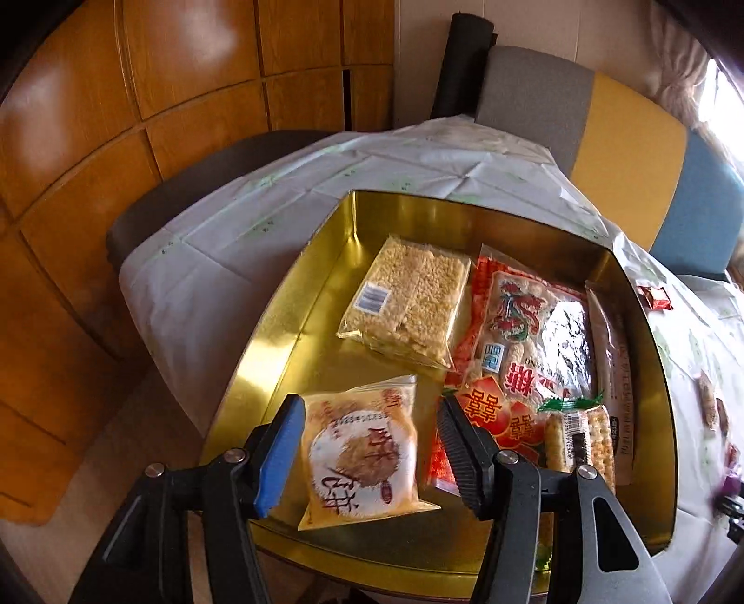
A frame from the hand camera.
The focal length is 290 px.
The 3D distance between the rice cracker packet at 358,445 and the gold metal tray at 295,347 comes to 9.2 cm.
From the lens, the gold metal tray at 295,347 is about 20.2 cm away.
